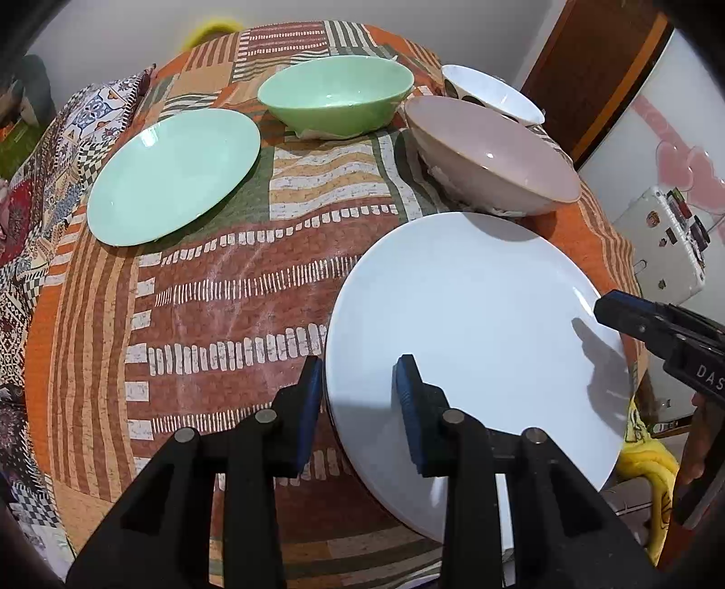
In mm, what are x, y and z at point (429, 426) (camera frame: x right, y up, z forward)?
(19, -39, 74)

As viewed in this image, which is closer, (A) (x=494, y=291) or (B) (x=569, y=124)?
(A) (x=494, y=291)

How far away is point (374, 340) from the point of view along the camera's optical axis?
0.403ft

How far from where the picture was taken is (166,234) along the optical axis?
158 millimetres

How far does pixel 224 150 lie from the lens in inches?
8.42

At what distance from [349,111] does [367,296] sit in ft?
0.488

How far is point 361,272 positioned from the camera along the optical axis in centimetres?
13.4

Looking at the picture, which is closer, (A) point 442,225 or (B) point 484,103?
(A) point 442,225

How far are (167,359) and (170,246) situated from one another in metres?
0.084

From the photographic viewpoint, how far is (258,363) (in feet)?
0.468

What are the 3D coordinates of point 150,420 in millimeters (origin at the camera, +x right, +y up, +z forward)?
(-128, -76, 117)

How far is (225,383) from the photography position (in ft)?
0.446

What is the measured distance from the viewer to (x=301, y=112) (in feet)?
0.582

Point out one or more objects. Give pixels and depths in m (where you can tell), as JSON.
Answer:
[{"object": "mint green plate", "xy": [175, 175], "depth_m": 0.197}, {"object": "patterned tablecloth", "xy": [226, 295], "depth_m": 0.155}, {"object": "large white plate", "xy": [475, 317], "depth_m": 0.145}, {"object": "white appliance", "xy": [665, 240]}, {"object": "pink bowl", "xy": [493, 153], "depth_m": 0.223}, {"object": "green bowl", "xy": [335, 95], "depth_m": 0.248}]

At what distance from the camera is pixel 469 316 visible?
144 millimetres

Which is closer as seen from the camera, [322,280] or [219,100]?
[322,280]

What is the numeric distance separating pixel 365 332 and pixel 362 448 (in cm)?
5.0

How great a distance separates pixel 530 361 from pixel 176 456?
170 millimetres
